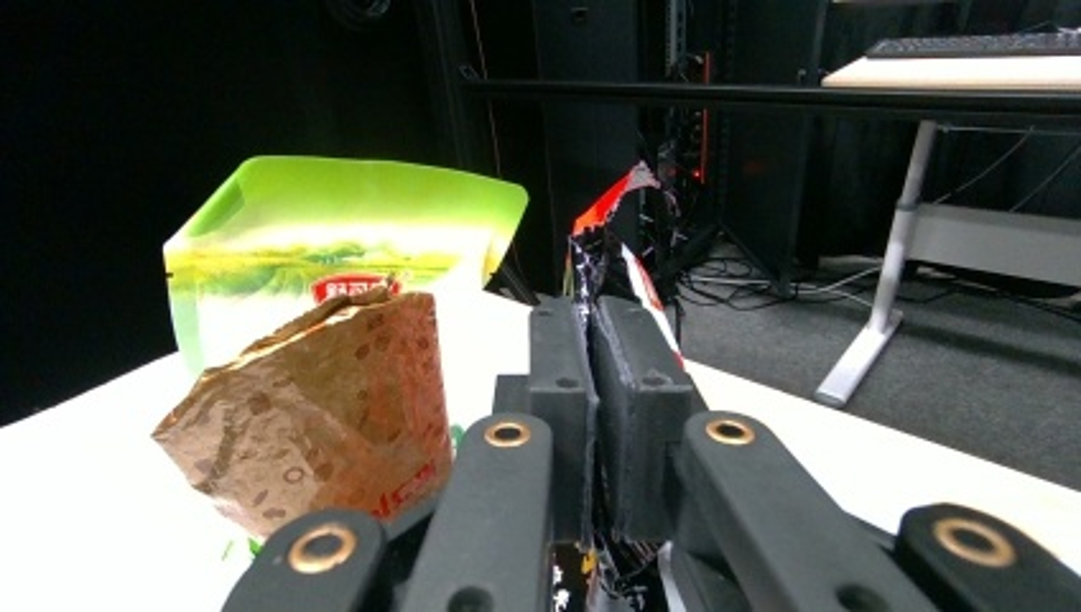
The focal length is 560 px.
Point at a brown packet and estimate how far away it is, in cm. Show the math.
Position in the image: (319, 409)
Edge pixels: (162, 444), (441, 395)
Size in the image = sqrt((441 - 162)^2 + (444 - 395)^2) = 283 px
Physical size: about 8.5 cm
Distance from the camera = focal length * physical size / size in the image = 560 * 8.5 / 283 = 16.8 cm
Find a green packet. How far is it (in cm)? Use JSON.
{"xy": [330, 240], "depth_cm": 25.3}
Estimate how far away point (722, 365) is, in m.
1.475
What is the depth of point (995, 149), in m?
1.406
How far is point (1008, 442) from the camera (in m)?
1.156
